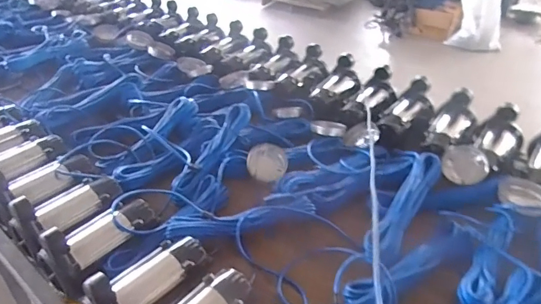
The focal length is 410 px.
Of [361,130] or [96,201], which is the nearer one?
[96,201]

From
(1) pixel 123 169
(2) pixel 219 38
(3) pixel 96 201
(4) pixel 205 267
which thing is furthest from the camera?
(2) pixel 219 38

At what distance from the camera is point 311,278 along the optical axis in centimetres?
86.8

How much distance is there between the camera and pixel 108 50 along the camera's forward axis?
159.3cm

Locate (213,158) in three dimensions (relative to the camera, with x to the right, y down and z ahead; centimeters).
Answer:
(-15.0, 1.8, 107.7)

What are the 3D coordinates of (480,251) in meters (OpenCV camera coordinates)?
(0.448, 0.211, 0.905)

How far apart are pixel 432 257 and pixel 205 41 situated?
46.41 inches

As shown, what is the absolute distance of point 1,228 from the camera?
92.6cm

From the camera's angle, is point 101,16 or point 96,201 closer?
point 96,201

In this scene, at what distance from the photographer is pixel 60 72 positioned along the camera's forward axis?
145.4cm

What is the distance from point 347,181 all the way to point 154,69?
85.9 cm

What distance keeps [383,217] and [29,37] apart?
1592 millimetres

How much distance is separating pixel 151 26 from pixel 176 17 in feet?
0.413

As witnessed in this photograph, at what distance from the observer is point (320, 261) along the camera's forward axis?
0.894 meters

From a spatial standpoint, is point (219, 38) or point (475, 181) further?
point (219, 38)

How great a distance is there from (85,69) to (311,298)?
1166mm

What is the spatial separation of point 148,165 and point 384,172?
598 millimetres

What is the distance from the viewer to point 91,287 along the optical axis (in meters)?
0.665

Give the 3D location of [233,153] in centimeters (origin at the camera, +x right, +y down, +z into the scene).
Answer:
(-9.9, 0.4, 109.8)

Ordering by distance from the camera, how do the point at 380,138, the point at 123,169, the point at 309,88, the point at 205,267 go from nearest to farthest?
1. the point at 205,267
2. the point at 123,169
3. the point at 380,138
4. the point at 309,88

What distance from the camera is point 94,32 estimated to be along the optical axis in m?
1.790

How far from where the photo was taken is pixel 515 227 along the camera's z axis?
95.3 centimetres

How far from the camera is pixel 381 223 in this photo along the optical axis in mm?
933
